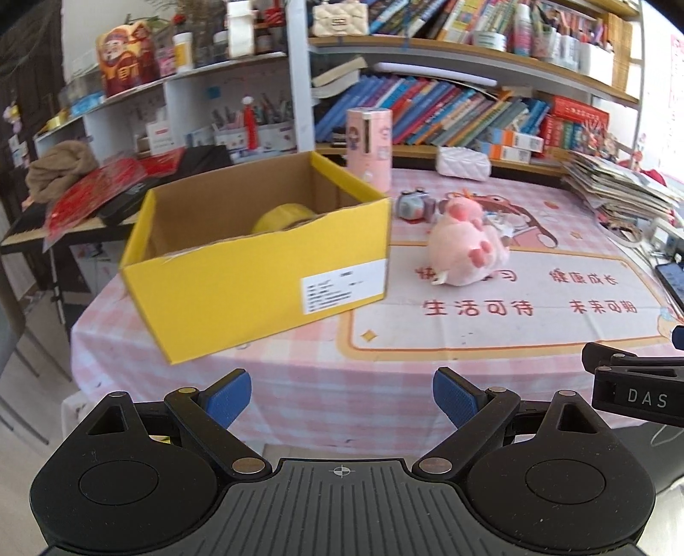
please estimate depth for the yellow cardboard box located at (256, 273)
261 millimeters

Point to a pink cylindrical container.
(369, 147)

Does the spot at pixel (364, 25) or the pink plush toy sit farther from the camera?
the spot at pixel (364, 25)

